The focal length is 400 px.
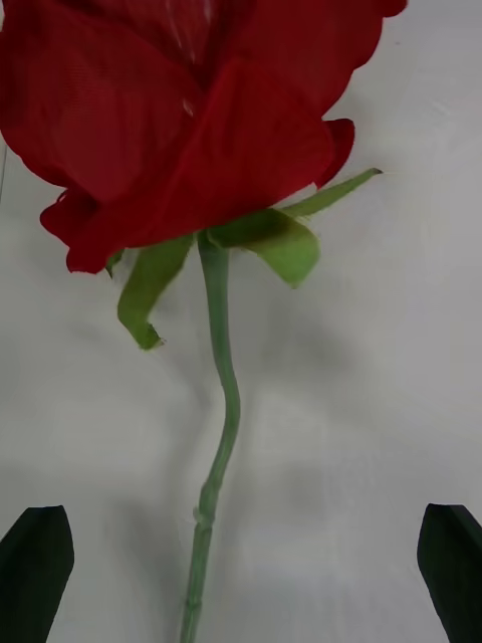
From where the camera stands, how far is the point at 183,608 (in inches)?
5.60

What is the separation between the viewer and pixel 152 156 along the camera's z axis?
0.209ft

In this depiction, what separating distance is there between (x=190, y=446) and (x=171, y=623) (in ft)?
0.229

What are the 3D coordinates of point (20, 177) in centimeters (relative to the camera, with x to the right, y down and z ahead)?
(-6.8, -4.6, 12.4)

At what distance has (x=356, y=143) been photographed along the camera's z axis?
0.119 m

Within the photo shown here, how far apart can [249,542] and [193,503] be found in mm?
24

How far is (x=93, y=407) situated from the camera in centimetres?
13.3

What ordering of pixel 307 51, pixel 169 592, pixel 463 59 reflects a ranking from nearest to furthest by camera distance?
pixel 307 51, pixel 463 59, pixel 169 592

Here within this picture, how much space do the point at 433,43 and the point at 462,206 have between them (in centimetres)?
4.8

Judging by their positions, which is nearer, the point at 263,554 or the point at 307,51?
the point at 307,51

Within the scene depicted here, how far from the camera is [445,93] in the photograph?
116mm

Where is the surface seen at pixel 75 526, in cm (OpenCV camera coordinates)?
(-5.7, 7.3, 13.9)

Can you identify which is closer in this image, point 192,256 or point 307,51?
point 307,51

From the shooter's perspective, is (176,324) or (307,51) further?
(176,324)

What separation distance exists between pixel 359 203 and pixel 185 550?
131mm

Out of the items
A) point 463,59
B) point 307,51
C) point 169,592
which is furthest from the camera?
point 169,592

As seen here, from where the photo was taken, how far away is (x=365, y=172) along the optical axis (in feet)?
0.390

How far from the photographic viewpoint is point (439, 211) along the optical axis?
12.0 cm

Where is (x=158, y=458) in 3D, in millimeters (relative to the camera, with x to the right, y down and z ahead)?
(-27, 46, 135)

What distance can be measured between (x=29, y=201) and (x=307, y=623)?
0.572ft

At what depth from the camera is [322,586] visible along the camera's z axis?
0.456ft

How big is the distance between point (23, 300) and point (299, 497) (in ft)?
0.374

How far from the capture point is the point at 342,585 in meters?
0.138
